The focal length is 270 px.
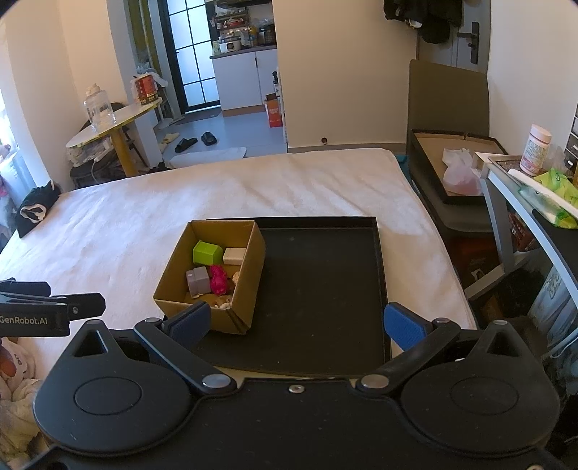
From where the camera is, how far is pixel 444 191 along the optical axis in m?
0.652

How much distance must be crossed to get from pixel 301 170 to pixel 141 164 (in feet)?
5.078

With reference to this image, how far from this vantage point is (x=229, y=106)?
2.664 metres

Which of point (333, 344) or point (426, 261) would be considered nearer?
point (333, 344)

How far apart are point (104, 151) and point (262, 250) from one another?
156.4 centimetres

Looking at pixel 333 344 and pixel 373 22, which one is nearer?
pixel 333 344

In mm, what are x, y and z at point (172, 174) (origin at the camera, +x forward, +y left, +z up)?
(908, 457, 236)

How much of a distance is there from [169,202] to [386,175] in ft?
2.185

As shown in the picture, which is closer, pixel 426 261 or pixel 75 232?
pixel 426 261

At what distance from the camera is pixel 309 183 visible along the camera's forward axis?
2.493ft

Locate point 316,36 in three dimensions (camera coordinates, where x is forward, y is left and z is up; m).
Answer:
(1.290, -0.119, 1.205)

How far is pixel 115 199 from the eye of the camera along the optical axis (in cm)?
84.7

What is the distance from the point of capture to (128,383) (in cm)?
4.8

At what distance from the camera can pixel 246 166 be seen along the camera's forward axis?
878 millimetres

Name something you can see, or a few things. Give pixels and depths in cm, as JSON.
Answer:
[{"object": "pink toy", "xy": [218, 279], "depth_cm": 48.4}, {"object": "small cardboard box", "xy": [252, 267], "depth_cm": 46.2}, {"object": "plastic bag", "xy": [459, 169], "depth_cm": 65.3}, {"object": "white charger", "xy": [234, 255], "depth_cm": 53.3}, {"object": "green block", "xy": [206, 252], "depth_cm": 51.1}, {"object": "shallow black tray", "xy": [321, 285], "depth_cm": 49.9}]

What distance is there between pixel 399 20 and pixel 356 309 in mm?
1485

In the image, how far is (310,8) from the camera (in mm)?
1160

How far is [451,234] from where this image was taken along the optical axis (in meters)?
0.610
